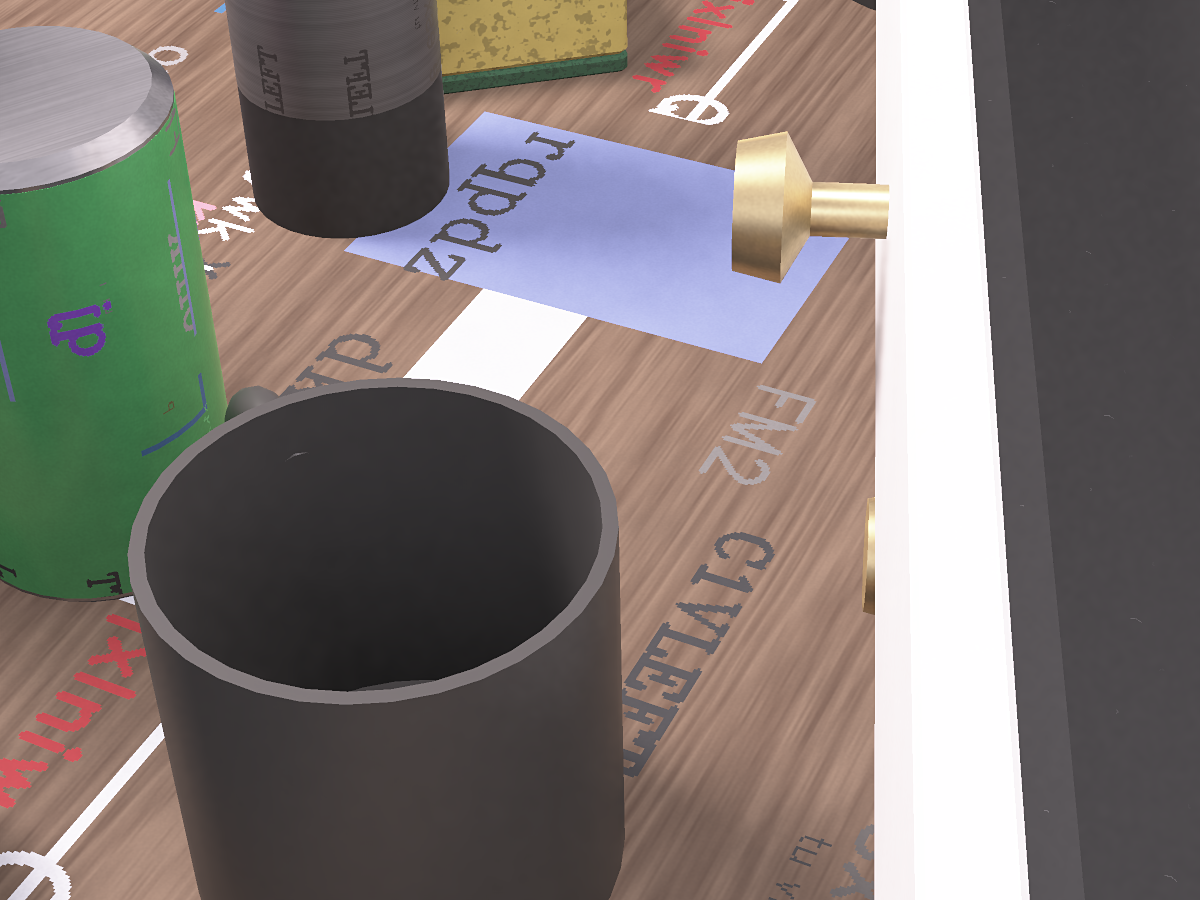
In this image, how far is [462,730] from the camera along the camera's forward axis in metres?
0.366

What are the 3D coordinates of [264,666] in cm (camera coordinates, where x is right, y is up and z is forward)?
(-7.2, -4.7, 45.4)

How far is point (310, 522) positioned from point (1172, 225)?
0.191 metres

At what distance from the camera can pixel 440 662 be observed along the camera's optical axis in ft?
1.551

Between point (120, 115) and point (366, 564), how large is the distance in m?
0.107

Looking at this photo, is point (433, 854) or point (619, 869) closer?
point (433, 854)

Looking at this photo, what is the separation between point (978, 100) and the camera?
374mm

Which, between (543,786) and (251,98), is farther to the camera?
(251,98)

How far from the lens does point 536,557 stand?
0.439 meters

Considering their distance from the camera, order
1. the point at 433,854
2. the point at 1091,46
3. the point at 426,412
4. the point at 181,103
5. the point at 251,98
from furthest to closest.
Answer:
the point at 181,103, the point at 251,98, the point at 1091,46, the point at 426,412, the point at 433,854

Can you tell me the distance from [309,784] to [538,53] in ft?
1.201

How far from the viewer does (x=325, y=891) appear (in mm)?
389

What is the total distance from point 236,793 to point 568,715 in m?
0.062

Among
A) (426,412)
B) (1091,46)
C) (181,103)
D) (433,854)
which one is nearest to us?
(433,854)

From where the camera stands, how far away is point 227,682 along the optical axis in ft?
1.185

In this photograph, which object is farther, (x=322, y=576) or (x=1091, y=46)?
(x=1091, y=46)

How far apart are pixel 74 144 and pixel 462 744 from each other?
155 millimetres

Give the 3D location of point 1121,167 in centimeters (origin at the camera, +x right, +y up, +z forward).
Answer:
(11.4, 6.2, 46.3)

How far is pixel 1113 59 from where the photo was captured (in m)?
0.500

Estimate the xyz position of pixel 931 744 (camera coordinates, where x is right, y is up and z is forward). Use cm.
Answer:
(3.7, -3.3, 23.9)

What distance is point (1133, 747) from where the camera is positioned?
0.332 m

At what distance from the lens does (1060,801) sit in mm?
249

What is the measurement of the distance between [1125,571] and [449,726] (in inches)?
4.70
